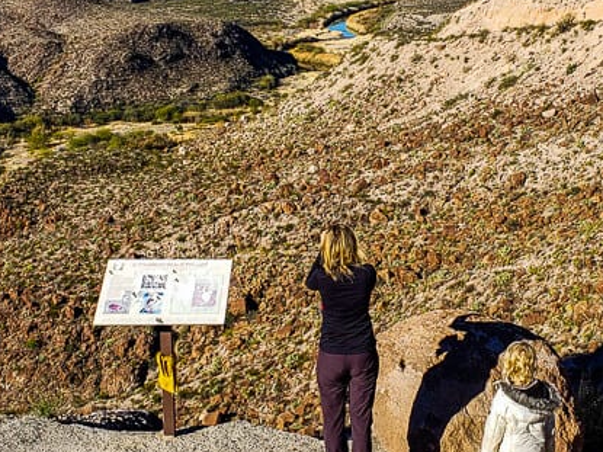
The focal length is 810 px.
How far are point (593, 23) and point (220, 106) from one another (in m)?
34.7

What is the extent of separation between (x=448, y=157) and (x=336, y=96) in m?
10.7

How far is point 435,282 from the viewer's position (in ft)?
58.3

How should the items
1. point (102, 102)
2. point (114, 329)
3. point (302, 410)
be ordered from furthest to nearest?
1. point (102, 102)
2. point (114, 329)
3. point (302, 410)

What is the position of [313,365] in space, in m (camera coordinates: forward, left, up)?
(15.53, -0.24, -2.58)

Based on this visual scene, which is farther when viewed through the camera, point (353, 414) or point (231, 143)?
point (231, 143)

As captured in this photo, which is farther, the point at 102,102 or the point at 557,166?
the point at 102,102

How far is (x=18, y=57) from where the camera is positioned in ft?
216

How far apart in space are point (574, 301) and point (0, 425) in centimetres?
959

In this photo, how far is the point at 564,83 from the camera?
2507 cm

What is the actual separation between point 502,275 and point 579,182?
174 inches

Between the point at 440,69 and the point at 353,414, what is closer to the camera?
the point at 353,414

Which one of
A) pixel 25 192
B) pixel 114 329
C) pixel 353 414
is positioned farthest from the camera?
pixel 25 192

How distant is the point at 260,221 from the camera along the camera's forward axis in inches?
939

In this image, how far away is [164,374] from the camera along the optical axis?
9876 millimetres

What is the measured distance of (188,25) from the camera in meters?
71.4

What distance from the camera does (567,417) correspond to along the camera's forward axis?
906 cm

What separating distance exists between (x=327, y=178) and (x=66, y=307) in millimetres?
8847

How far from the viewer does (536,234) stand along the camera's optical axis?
1803 cm

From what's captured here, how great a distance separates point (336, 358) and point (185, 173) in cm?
2269

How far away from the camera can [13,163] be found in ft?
150

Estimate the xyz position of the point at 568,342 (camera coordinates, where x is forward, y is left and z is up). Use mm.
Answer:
(13616, -4508, -1961)

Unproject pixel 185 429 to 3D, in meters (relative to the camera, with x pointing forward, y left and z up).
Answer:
(10.50, 1.41, -2.49)
